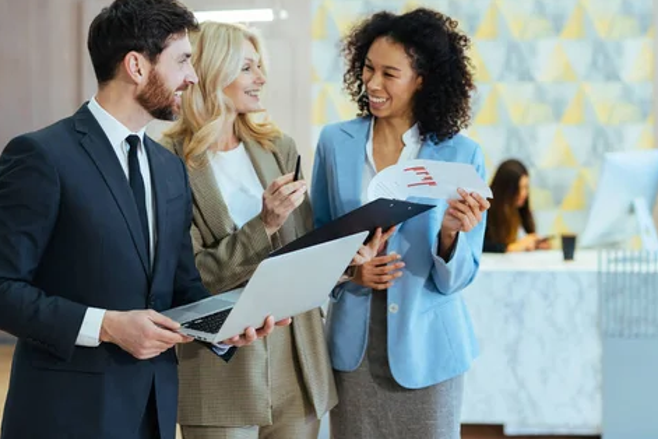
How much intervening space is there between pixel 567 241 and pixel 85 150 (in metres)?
3.50

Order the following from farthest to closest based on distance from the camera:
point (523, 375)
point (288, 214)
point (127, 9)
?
point (523, 375), point (288, 214), point (127, 9)

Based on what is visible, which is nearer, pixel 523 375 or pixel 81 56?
pixel 523 375

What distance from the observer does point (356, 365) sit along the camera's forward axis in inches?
111

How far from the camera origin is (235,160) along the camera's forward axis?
2733 mm

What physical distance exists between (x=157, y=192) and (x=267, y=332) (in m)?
0.34

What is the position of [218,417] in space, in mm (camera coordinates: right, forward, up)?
(-255, 2607, -457)

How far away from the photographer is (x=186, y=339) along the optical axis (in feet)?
6.65

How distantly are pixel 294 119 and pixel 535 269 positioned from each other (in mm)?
2860

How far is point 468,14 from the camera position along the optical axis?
288 inches

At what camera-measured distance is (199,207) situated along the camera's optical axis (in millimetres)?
2637

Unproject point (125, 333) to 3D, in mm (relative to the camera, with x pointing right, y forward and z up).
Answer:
(-358, 1989, -200)

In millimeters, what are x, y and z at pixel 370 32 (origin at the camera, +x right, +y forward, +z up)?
(108, 2906, 480)

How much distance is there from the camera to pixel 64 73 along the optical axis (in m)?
7.54

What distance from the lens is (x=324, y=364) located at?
276 centimetres

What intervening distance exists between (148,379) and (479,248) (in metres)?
1.03

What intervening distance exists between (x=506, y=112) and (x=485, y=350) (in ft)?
8.82

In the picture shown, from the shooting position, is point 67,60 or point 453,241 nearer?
point 453,241

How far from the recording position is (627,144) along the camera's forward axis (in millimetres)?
7270

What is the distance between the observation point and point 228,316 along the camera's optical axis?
2005 millimetres

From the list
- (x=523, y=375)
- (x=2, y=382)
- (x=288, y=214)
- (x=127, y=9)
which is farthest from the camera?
(x=2, y=382)

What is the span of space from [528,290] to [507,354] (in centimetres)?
30
